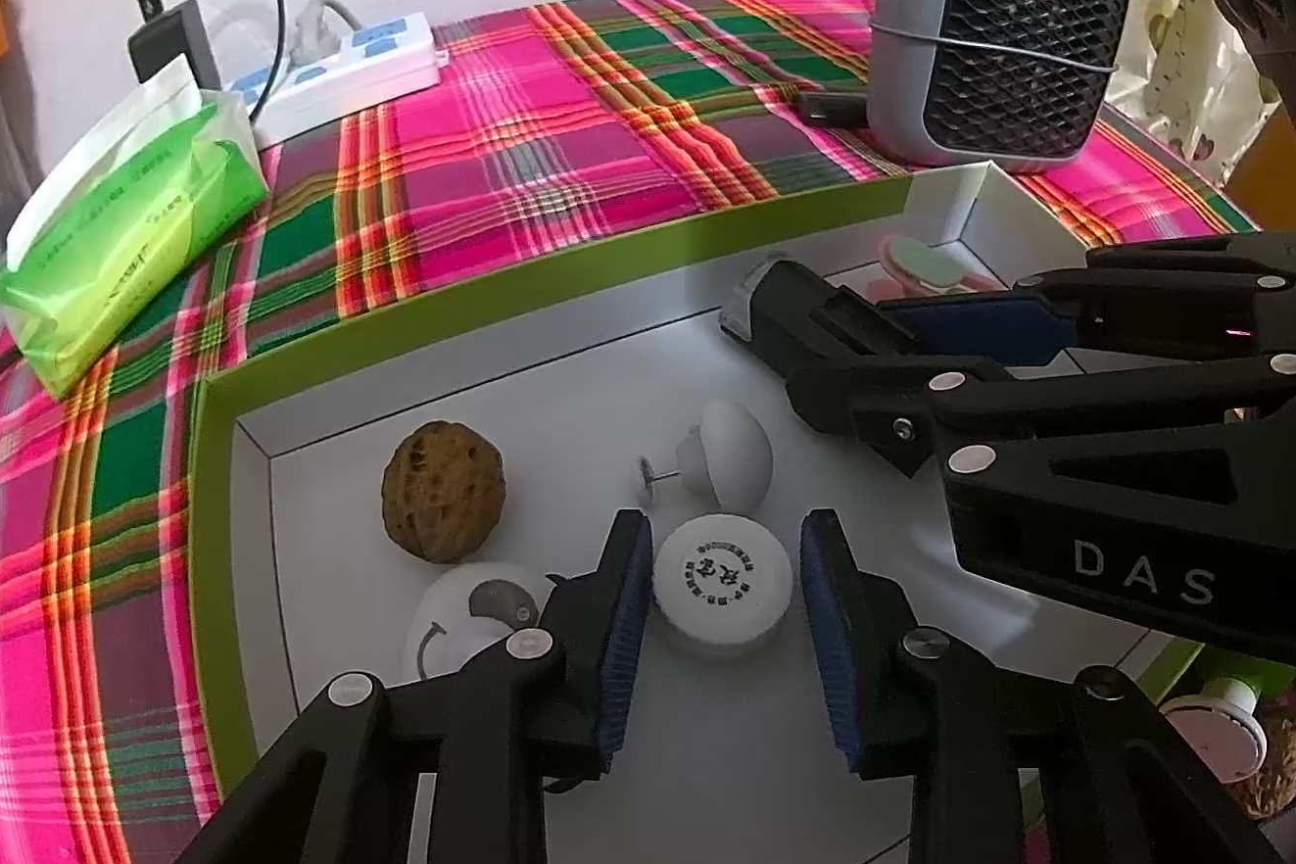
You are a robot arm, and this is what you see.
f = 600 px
Which horizontal direction in the frame leads the white cap at (722, 573) to the walnut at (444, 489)?
=> left
The white cap at (722, 573) narrower than 42 mm? Write 1 for yes and 0 for no.
=> 1
